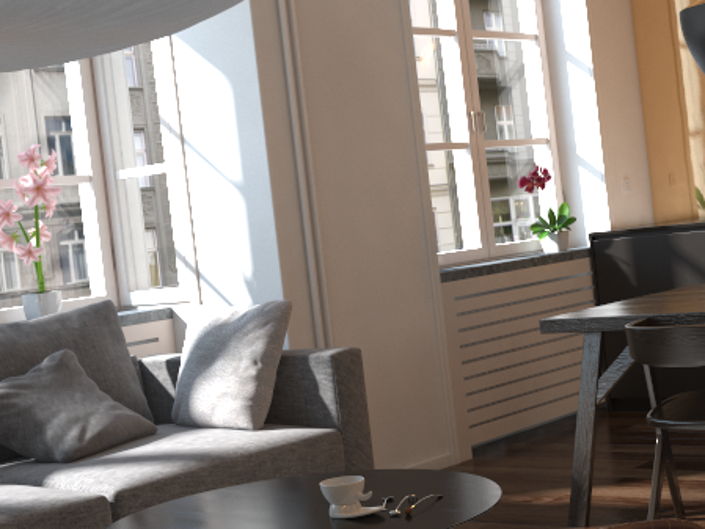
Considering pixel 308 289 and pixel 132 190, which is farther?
pixel 132 190

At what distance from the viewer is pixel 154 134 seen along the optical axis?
58253 mm

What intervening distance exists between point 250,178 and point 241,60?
17.4 inches

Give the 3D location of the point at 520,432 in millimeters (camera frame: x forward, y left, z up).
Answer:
(6514, -788, -788)

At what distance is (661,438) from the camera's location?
4296 millimetres

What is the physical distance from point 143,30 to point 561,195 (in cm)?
472

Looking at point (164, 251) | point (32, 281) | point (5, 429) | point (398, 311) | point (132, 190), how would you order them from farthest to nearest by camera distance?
point (164, 251)
point (32, 281)
point (132, 190)
point (398, 311)
point (5, 429)

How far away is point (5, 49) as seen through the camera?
2.61m

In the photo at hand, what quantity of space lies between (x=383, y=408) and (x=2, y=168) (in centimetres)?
4928

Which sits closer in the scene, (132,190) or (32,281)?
(132,190)

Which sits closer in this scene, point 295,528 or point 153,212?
point 295,528

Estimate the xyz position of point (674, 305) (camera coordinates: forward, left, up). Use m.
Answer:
(4.50, -1.05, -0.13)

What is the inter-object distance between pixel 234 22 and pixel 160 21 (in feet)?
8.94

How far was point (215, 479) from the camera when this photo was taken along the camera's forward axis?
4084 millimetres

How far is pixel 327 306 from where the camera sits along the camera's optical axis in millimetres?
5306

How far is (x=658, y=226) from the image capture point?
6512mm

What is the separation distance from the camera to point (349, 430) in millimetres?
4554

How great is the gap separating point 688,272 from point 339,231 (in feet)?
6.24

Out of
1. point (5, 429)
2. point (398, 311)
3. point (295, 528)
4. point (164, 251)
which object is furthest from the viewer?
point (164, 251)

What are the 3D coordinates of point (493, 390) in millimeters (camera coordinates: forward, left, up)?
(6120, -623, -553)

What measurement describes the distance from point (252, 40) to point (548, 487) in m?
2.00

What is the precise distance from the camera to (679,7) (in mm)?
7099

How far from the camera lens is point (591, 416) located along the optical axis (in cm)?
449
